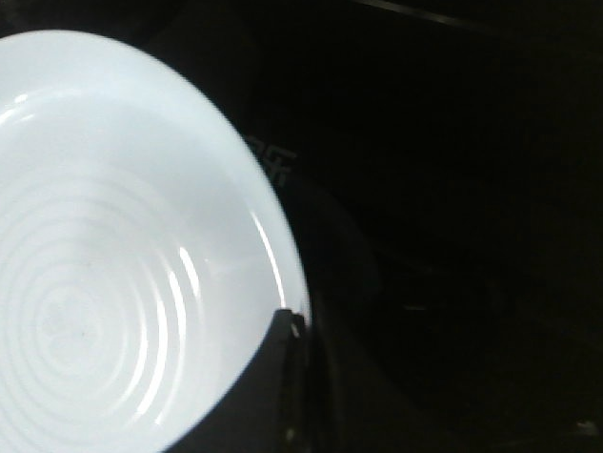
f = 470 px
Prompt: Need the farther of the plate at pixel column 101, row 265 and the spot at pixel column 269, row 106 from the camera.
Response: spot at pixel column 269, row 106

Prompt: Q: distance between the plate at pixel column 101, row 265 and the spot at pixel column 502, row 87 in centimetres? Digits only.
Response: 15.2

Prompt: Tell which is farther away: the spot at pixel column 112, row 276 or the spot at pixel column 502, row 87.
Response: spot at pixel column 502, row 87

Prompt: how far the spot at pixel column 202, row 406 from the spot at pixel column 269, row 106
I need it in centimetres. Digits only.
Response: 12.4

